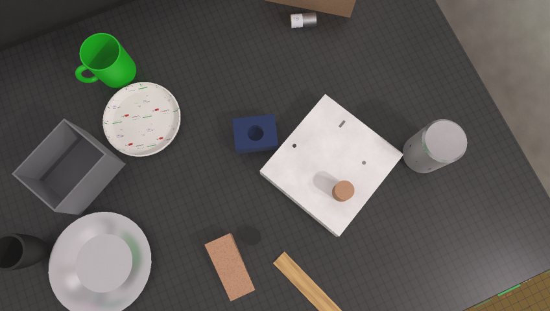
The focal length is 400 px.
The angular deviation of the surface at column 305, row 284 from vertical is 90°.
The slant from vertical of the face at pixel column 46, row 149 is 0°.
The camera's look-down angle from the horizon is 78°.
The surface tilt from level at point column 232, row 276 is 17°.
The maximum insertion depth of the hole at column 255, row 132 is 17 mm.
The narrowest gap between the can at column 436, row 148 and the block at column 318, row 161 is 9 mm.
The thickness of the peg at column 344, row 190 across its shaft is 33 mm.
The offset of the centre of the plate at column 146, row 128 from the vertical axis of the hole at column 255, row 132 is 219 mm.
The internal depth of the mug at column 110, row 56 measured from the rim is 81 mm.
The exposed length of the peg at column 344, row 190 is 37 mm.
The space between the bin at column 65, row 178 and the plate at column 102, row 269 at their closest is 10 mm.
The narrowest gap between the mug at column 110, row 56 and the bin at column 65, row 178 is 87 mm.
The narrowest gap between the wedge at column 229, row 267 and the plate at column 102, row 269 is 97 mm.
